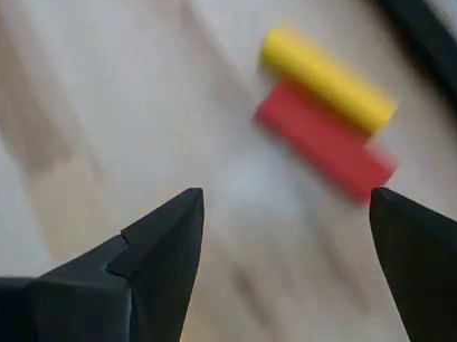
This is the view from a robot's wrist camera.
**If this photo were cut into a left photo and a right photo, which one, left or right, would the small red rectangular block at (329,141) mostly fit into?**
right

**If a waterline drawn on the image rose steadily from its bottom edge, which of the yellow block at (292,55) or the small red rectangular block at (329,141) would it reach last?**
the yellow block

